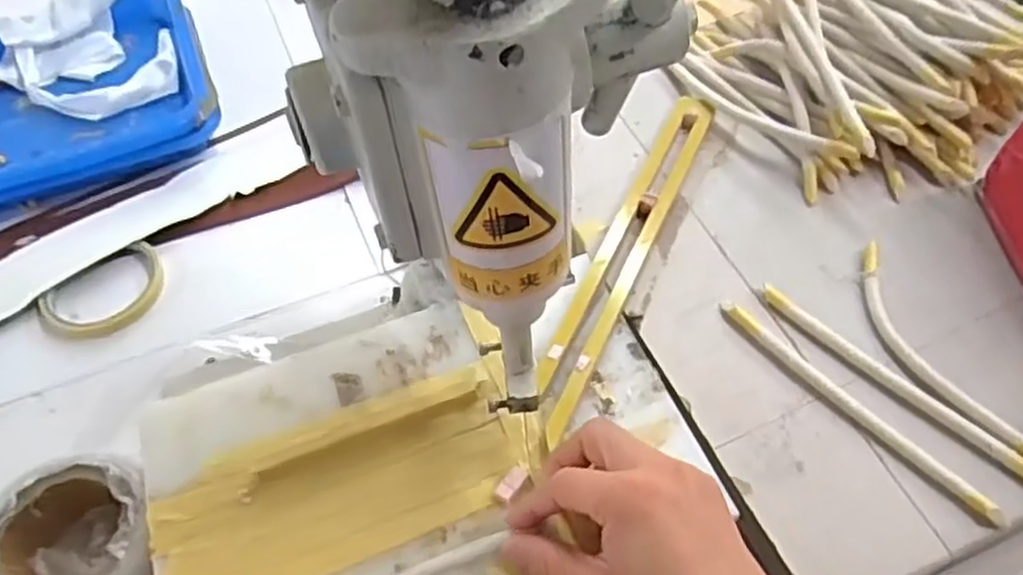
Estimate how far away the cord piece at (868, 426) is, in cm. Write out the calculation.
Edge pixels: (721, 307), (1005, 527)
Physical size ~ 20.9 cm
Size in the image = sqrt((1005 - 721)**2 + (527 - 307)**2) = 359 px
Focal length ~ 770 px
Depth = focal length * physical size / size in the image = 770 * 20.9 / 359 = 44.8 cm
